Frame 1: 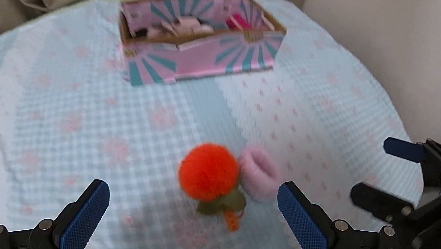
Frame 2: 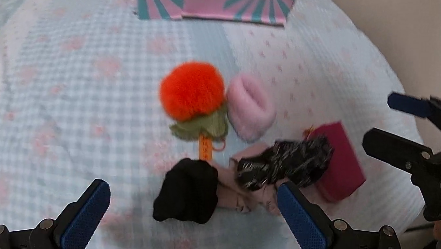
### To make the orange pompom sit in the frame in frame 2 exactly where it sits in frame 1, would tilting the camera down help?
no

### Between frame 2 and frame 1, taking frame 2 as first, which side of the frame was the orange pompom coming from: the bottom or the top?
the top

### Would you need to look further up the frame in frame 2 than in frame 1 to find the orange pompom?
yes

